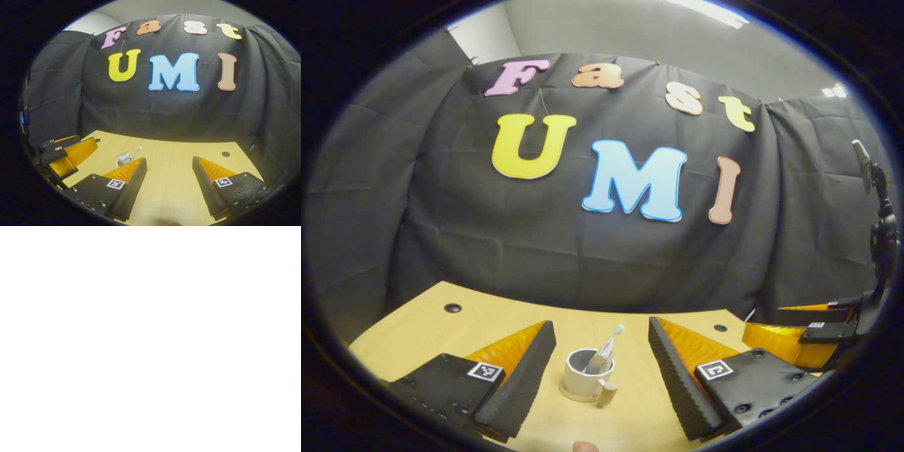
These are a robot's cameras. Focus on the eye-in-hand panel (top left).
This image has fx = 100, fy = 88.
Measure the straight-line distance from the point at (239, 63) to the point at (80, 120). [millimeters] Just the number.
1490
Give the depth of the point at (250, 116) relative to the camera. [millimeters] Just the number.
499
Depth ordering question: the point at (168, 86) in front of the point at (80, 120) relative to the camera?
Yes.
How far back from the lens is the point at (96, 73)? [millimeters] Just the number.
833
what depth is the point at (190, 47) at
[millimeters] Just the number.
536
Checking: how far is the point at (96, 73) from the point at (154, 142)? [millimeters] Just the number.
894
